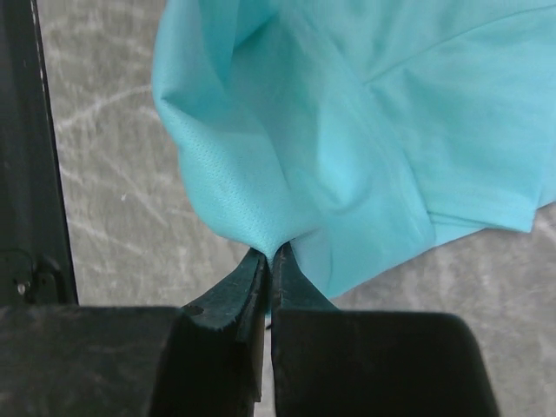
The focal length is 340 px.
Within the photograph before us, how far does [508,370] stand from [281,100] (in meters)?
0.259

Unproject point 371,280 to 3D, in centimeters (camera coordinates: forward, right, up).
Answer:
(26.7, 6.8, -5.7)

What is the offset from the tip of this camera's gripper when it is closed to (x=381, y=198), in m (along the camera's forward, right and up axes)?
(0.086, 0.072, 0.024)

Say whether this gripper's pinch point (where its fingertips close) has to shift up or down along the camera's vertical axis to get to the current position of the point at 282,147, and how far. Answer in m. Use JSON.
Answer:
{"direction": "up", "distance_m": 0.061}

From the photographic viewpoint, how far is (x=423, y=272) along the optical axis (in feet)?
0.840

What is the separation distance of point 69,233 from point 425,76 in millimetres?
353

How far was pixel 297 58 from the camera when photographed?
246 millimetres

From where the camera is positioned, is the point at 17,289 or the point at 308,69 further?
the point at 17,289

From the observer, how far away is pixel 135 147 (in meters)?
0.312

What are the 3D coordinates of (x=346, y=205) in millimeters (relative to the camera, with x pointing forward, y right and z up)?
(234, 42, 1)

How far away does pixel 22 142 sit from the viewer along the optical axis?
0.345 meters

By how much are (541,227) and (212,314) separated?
9.82 inches

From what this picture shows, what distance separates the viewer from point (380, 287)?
26.6 cm

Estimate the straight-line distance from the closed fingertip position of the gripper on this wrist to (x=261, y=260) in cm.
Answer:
3.1

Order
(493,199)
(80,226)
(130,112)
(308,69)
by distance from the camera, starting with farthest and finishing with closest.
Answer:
(80,226) > (130,112) > (308,69) > (493,199)

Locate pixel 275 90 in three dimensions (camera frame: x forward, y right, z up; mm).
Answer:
(251, -7, 85)

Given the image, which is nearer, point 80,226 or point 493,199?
point 493,199

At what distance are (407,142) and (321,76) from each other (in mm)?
76

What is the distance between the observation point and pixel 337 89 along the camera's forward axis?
0.787 ft

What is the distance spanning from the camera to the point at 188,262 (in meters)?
0.310

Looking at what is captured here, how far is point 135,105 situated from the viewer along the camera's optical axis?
1.010ft

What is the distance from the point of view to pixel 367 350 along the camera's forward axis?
3.1 centimetres

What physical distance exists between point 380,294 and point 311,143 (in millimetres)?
129

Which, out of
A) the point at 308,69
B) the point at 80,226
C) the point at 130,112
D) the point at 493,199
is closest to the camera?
the point at 493,199

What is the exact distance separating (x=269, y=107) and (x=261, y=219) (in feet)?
0.467

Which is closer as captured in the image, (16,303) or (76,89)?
(76,89)

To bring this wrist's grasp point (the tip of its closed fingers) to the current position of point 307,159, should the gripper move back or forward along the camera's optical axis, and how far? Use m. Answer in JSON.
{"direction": "forward", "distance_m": 0.093}
